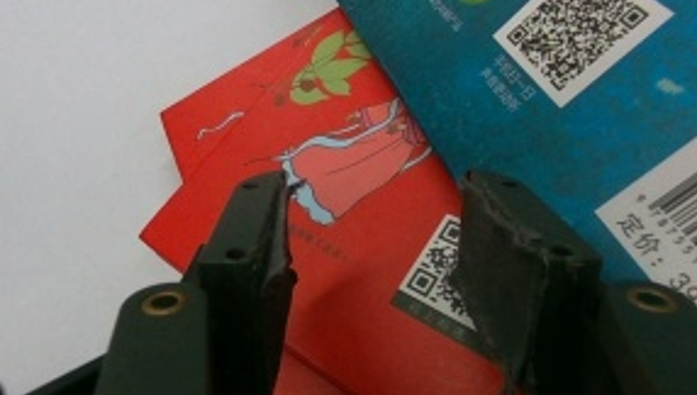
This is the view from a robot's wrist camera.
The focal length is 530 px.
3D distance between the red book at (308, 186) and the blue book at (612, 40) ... 7.6 centimeters
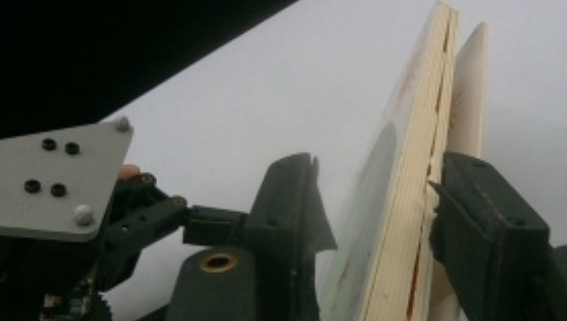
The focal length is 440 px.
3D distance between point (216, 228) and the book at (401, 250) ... 16.4 centimeters
